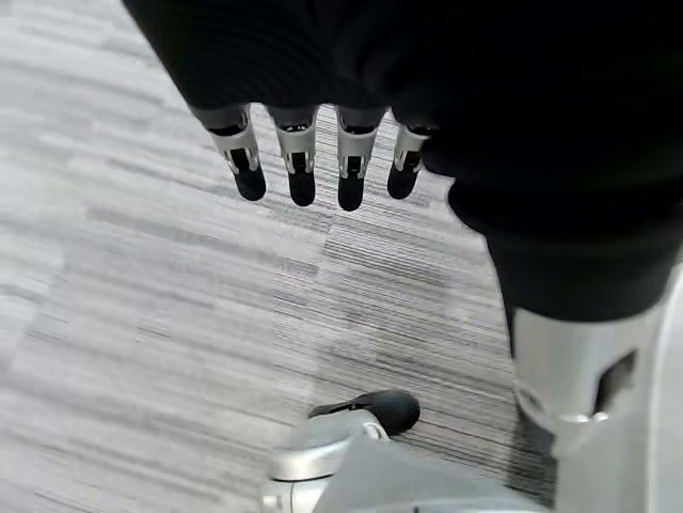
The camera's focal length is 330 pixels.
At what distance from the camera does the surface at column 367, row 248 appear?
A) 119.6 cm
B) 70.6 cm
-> B) 70.6 cm
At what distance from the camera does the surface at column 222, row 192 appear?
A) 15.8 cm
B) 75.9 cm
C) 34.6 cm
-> B) 75.9 cm
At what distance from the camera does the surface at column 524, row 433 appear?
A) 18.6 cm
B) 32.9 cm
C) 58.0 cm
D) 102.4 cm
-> C) 58.0 cm
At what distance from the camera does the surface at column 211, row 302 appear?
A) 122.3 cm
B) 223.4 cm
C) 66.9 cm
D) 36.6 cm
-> C) 66.9 cm
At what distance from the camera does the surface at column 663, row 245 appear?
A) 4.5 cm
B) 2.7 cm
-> A) 4.5 cm
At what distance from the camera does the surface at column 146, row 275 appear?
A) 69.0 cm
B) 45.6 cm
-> A) 69.0 cm
